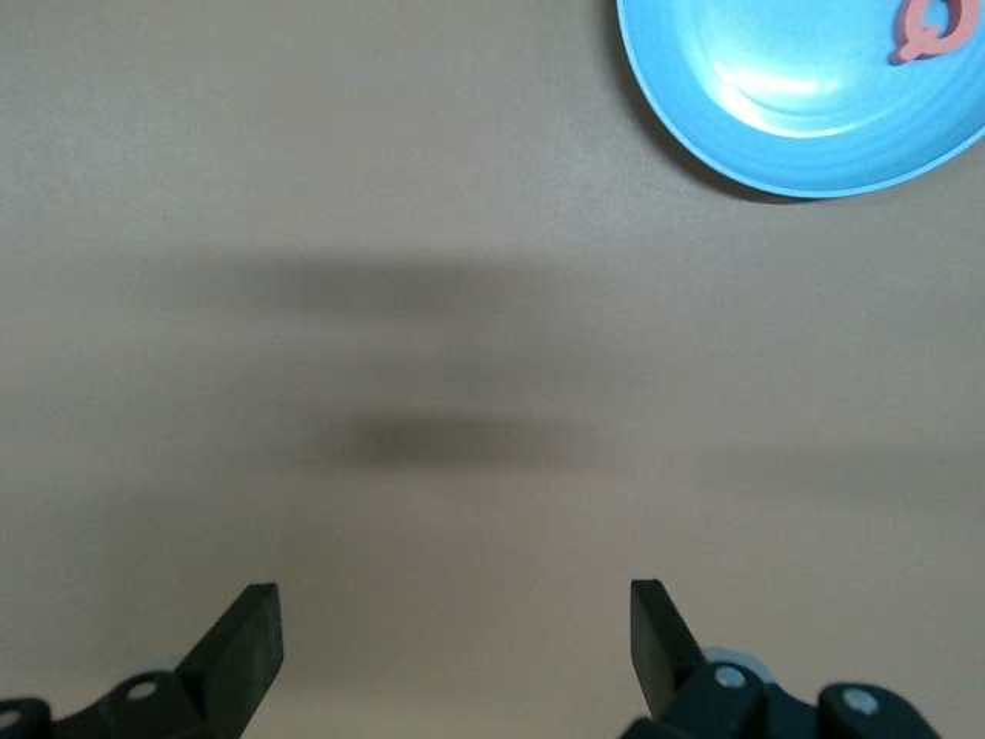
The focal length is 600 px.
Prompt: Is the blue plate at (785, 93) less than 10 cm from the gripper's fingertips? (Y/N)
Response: N

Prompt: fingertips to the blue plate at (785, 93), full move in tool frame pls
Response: right by 15.1 cm; up by 17.8 cm; forward by 13.9 cm

